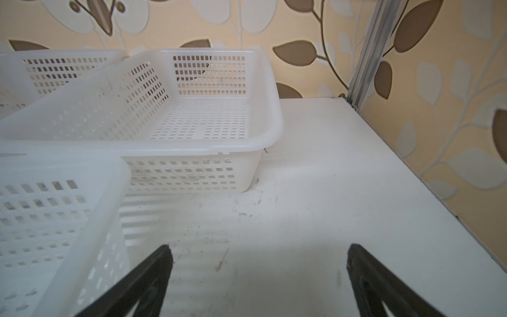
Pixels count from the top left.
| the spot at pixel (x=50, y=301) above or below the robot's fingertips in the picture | below |
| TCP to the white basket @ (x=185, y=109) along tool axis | 339 millimetres |
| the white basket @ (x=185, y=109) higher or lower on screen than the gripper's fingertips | higher |
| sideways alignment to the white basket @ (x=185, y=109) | left 162 millimetres |
